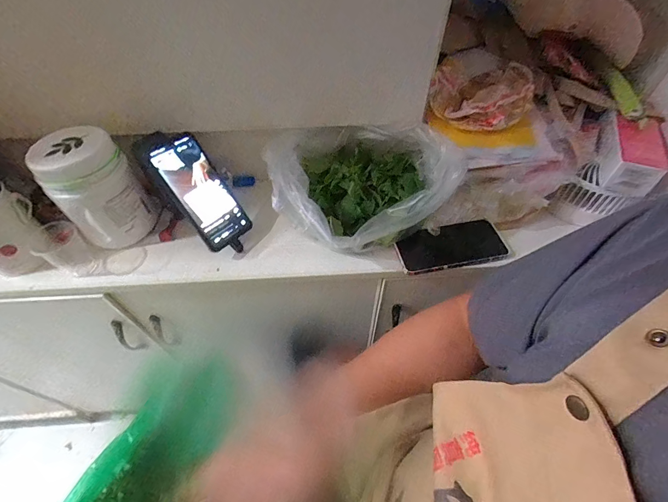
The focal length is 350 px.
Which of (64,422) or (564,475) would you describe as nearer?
(564,475)

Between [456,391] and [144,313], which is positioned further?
[144,313]

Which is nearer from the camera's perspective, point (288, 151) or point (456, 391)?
point (456, 391)

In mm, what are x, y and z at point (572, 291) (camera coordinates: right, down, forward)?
(183, 31, 269)

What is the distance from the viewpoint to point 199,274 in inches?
20.25

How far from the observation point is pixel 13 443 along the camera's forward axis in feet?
3.538

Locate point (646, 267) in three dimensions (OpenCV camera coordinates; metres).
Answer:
(0.200, 0.010, 0.224)

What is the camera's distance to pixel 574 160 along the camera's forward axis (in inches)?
19.80

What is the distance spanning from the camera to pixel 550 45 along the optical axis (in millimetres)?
497

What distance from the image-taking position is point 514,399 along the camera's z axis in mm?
257

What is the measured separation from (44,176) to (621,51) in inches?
30.70

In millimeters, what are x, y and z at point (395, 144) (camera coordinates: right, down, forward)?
(91, -157, 515)

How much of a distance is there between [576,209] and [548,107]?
162mm

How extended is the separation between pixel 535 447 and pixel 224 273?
0.419 m

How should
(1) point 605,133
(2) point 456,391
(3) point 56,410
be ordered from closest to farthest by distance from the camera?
1. (2) point 456,391
2. (1) point 605,133
3. (3) point 56,410

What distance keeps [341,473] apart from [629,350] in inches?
19.88

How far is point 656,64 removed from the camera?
500 millimetres

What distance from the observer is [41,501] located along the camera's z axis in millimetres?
1006

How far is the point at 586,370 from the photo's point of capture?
215 millimetres

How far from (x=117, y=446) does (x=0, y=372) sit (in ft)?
1.636

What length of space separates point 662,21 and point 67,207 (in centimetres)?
80.1

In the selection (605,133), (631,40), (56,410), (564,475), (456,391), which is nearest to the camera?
(564,475)

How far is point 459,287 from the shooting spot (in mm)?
568
